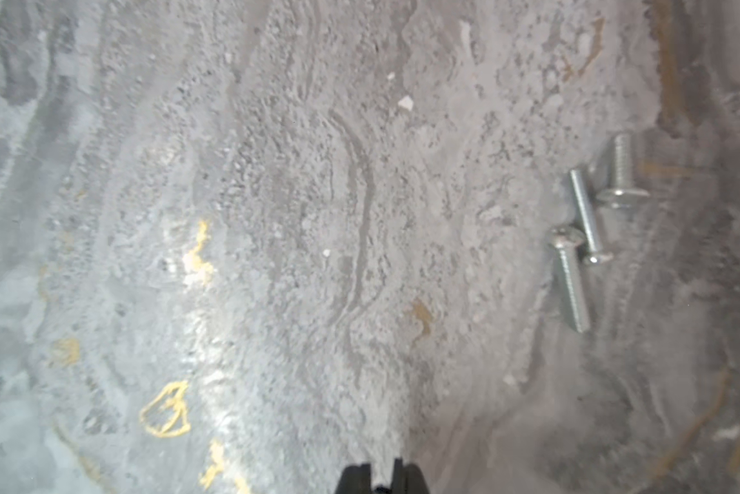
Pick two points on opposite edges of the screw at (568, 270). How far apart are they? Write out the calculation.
Physical size: about 2.4 cm
Opposite edges: (565, 226), (572, 327)
Size in the image = sqrt((572 - 565)^2 + (327 - 226)^2) = 101 px
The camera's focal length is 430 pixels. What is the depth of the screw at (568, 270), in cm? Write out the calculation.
Depth = focal length * physical size / size in the image = 430 * 2.4 / 101 = 10.2 cm
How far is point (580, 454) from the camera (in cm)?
11.0
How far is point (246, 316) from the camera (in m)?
0.116
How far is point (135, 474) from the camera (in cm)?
12.1
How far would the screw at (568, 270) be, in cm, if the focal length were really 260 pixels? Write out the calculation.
Depth = focal length * physical size / size in the image = 260 * 2.4 / 101 = 6.2 cm
